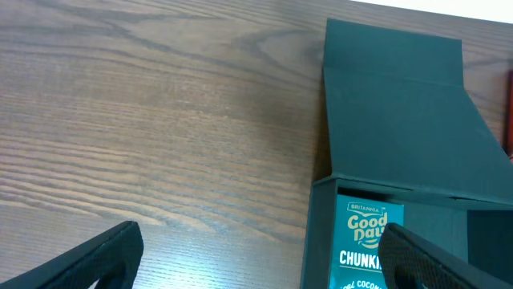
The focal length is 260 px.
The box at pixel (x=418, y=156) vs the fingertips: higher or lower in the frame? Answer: higher
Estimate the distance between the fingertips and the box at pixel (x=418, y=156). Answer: 24.3 centimetres
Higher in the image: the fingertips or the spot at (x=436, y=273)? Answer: the fingertips
